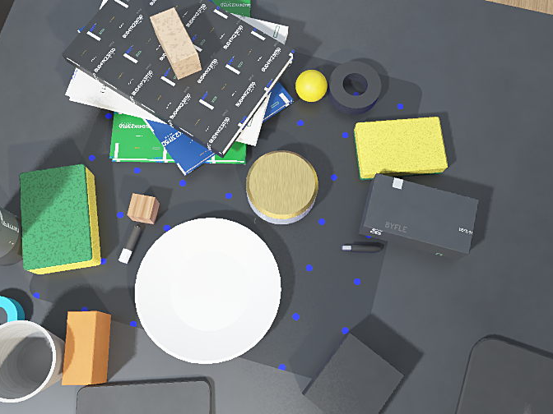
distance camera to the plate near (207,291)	64 cm.
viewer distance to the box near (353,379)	58 cm.
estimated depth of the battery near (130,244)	65 cm.
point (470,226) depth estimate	62 cm.
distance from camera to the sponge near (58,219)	62 cm.
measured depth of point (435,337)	63 cm.
